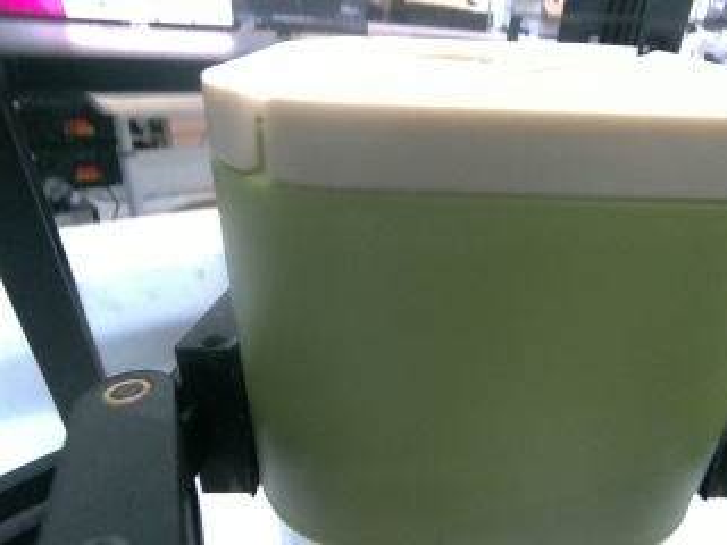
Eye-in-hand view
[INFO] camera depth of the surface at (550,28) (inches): 123.2
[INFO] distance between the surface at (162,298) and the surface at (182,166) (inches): 57.7
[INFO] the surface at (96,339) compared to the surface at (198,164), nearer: surface at (96,339)
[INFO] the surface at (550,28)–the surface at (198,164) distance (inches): 102.6
